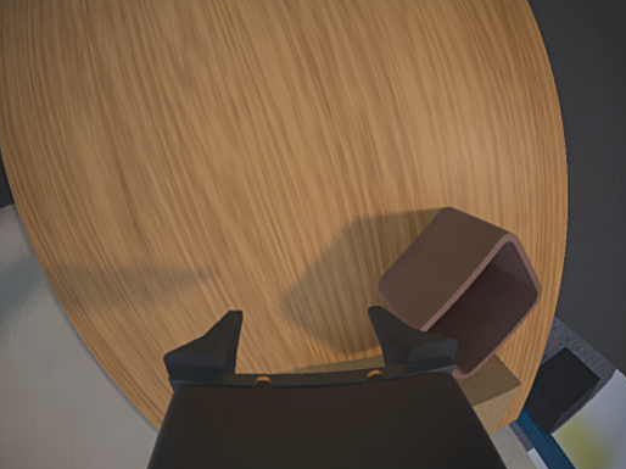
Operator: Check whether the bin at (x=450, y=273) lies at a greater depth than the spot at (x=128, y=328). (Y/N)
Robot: N.
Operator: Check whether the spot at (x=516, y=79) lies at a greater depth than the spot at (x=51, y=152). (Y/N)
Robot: Y.
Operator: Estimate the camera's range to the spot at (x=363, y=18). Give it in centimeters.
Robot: 15.9 centimeters.
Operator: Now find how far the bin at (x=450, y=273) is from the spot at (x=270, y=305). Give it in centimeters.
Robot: 13.7 centimeters.
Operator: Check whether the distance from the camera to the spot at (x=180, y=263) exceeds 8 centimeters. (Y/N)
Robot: Y.
